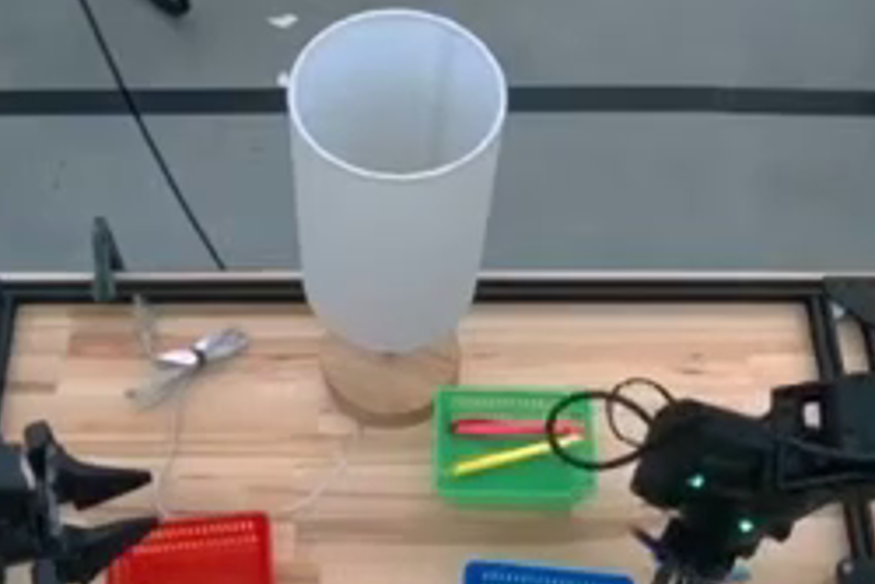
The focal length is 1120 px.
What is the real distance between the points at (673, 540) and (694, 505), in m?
0.05
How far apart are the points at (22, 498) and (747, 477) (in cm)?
52.2
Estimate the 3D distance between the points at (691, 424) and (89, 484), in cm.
48.7
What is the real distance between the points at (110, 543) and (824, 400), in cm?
53.9
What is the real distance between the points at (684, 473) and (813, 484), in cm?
8.1
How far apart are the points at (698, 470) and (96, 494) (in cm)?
49.2
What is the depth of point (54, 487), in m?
0.92
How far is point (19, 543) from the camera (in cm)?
87.1
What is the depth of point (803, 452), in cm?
72.6
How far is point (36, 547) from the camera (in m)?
0.88
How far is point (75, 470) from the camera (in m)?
0.91
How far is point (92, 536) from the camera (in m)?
0.87
